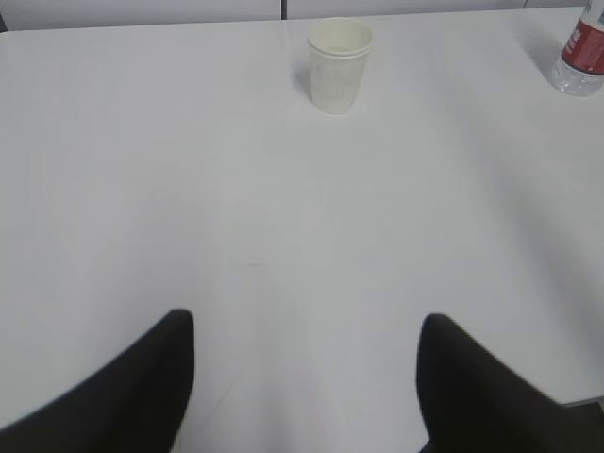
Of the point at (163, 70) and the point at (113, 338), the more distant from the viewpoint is the point at (163, 70).
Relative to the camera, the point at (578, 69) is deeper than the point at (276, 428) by 0.220 m.
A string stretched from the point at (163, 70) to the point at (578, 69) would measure 0.461 m.
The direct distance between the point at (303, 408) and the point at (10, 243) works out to 0.264 m.
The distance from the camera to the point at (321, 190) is 0.421 m.
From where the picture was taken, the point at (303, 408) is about 0.296 m away.
